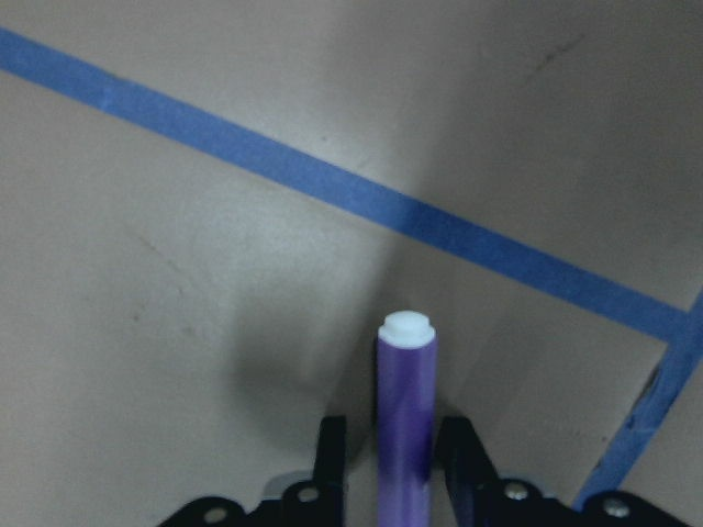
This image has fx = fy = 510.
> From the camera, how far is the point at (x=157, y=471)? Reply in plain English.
The point at (x=157, y=471) sits 15.9 centimeters from the camera.
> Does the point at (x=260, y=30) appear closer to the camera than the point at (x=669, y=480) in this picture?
Yep
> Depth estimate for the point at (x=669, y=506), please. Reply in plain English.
The depth of the point at (x=669, y=506) is 15.7 centimeters.
